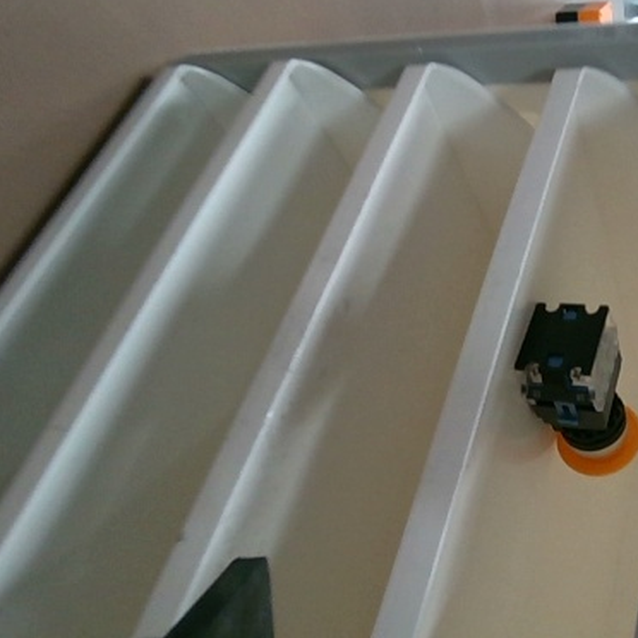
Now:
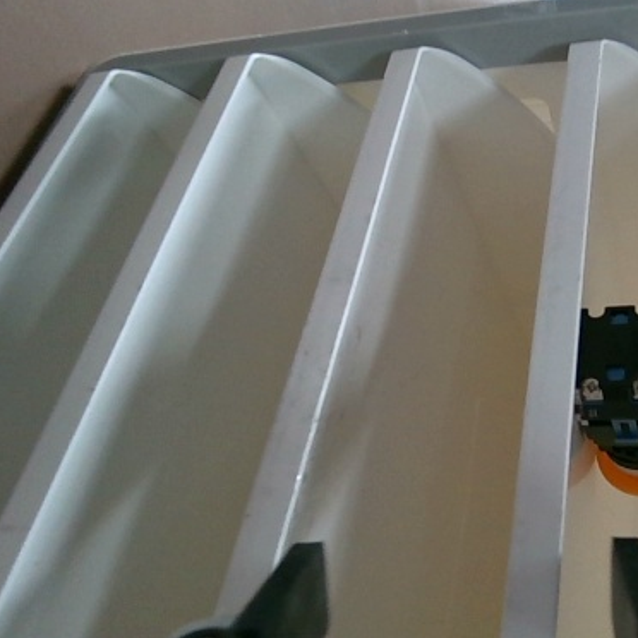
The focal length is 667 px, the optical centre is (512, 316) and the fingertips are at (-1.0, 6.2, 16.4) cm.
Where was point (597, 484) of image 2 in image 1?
[552, 459]
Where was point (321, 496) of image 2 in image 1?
[292, 434]
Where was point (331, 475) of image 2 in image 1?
[308, 417]
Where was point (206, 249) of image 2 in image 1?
[239, 221]
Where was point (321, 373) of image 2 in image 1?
[300, 334]
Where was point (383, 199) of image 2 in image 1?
[377, 194]
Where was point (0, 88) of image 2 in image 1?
[91, 76]
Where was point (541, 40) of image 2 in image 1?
[537, 63]
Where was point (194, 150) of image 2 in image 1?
[235, 139]
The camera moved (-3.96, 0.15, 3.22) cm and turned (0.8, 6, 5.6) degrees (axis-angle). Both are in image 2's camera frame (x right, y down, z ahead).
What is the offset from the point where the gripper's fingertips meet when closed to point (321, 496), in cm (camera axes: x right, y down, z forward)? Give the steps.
Same point in image 1: (292, 434)
Lens distortion: small
Corrected for the turn = (292, 434) rotated by (-0.8, -6, -5.6) degrees = (225, 474)
Disparity in x = 225 - 321 = -96 px
Pixels from centre = 225 - 512 = -287 px
Depth = (focal length * move right - pixels from centre * move ahead) / disparity = (667 * (-3.96) - (-287) * 3.22) / (-96) = (-2641.32 - (-924.14)) / (-96) = -1717.18 / (-96) = 17.9 cm
Right of the camera = (x - centre x) * depth / focal length = (321 - 512) * 17.9 / 667 = -5.1 cm
Down from the camera = (y - centre y) * depth / focal length = (496 - 316) * 17.9 / 667 = 4.8 cm
Offset = (right, down, depth) - fingertips = (-5.1, 4.8, 17.9) - (-1.0, 6.2, 16.4) = (-4.1, -1.4, 1.5) cm
Between the fingers? no
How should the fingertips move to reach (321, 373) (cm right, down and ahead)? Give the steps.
Same point in image 1: (300, 334)
Lens distortion: small
Corrected for the turn = (300, 334) rotated by (-0.8, -6, -5.6) degrees = (223, 369)
Disparity in x = 223 - 321 = -98 px
Pixels from centre = 223 - 512 = -289 px
Depth = (focal length * move right - pixels from centre * move ahead) / disparity = (667 * (-3.96) - (-289) * 3.22) / (-98) = (-2641.32 - (-930.58)) / (-98) = -1710.74 / (-98) = 17.5 cm
Right of the camera = (x - centre x) * depth / focal length = (321 - 512) * 17.5 / 667 = -5.0 cm
Down from the camera = (y - centre y) * depth / focal length = (373 - 316) * 17.5 / 667 = 1.5 cm
Offset = (right, down, depth) - fingertips = (-5.0, 1.5, 17.5) - (-1.0, 6.2, 16.4) = (-4.0, -4.7, 1.1) cm
Between the fingers? no
